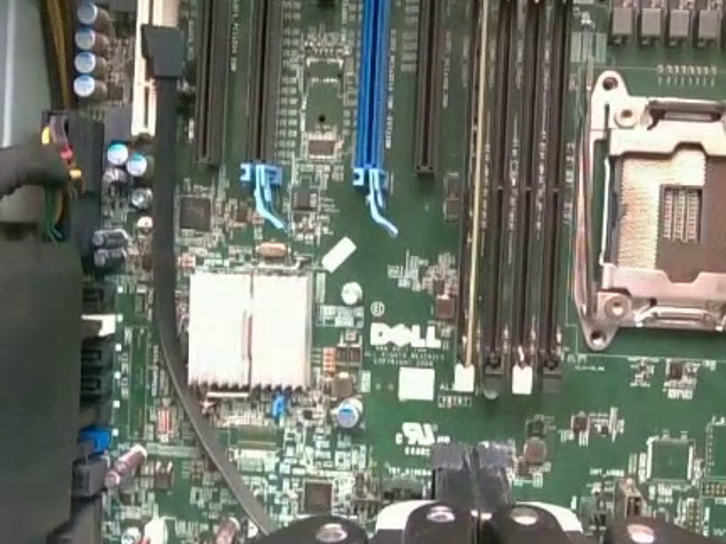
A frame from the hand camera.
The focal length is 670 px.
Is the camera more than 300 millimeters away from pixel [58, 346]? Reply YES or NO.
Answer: NO
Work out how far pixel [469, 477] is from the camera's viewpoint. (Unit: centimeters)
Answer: Around 13.3 centimeters.
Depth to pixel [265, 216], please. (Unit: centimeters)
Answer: 24.1 centimeters.
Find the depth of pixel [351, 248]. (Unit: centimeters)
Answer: Estimated at 25.3 centimeters.
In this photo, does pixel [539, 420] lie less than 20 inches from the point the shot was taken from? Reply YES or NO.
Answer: YES
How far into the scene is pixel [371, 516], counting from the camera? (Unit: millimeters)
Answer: I'd say 257 millimeters.
